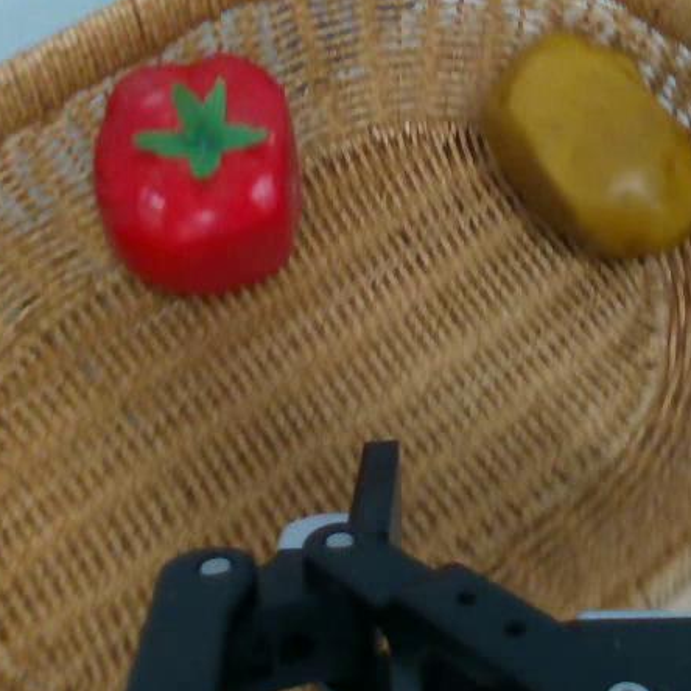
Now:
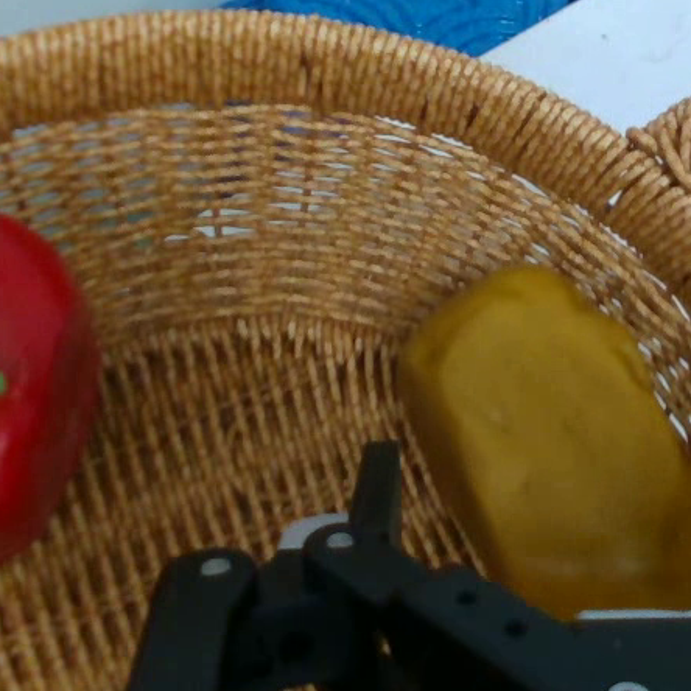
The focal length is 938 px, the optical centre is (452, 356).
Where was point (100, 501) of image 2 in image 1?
[316, 246]
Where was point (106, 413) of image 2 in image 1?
[304, 197]
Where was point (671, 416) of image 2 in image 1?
[669, 116]
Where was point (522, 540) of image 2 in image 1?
[581, 189]
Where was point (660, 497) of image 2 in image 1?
[662, 144]
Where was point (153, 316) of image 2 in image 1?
[318, 135]
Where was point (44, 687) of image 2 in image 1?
[310, 348]
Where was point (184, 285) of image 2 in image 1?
[333, 111]
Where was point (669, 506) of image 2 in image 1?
[669, 149]
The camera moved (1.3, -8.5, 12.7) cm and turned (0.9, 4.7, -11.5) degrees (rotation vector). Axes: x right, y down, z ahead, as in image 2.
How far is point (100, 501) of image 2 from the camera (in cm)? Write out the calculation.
Same point in image 1: (316, 246)
Lens distortion: small
Without the rotation = (316, 246) rotated by (-0.9, -4.7, 11.5) degrees = (261, 226)
Shift in y = 226 - 501 = -275 px
Pixels from centre = 226 - 356 = -130 px
Depth = (focal length × move down - pixels from centre × move ahead) / shift = (938 × (-8.5) - (-130) × 12.7) / (-275) = (-7973 - (-1651)) / (-275) = -6322 / (-275) = 23.0 cm
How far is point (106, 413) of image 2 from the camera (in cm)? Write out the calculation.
Same point in image 1: (304, 197)
Lens distortion: small
Without the rotation = (304, 197) rotated by (-0.9, -4.7, 11.5) degrees = (259, 175)
Shift in y = 175 - 413 = -238 px
Pixels from centre = 175 - 356 = -181 px
Depth = (focal length × move down - pixels from centre × move ahead) / shift = (938 × (-8.5) - (-181) × 12.7) / (-238) = (-7973 - (-2298.7)) / (-238) = -5674.3 / (-238) = 23.8 cm
